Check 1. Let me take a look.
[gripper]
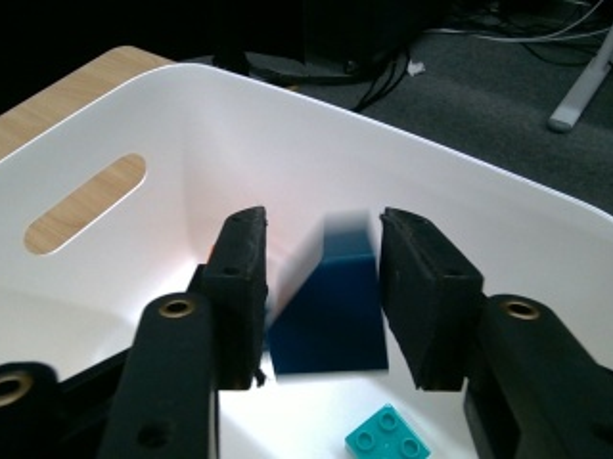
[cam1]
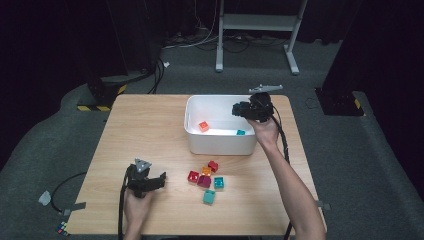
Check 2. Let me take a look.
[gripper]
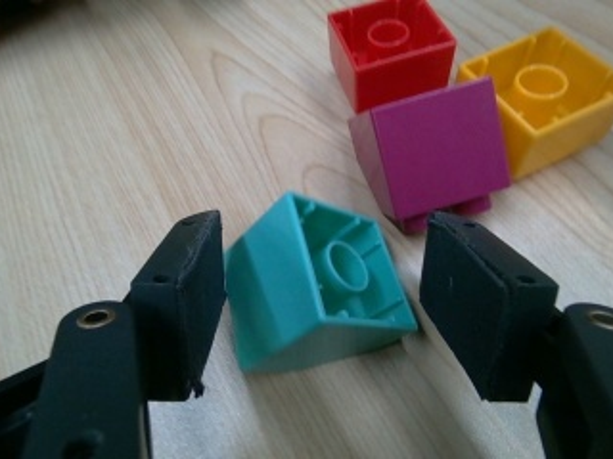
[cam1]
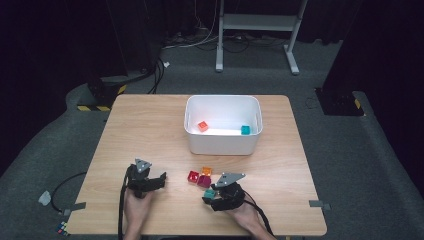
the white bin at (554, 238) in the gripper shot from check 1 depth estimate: 163mm
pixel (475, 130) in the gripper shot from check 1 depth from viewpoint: 1405mm
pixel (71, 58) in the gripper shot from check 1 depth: 887mm
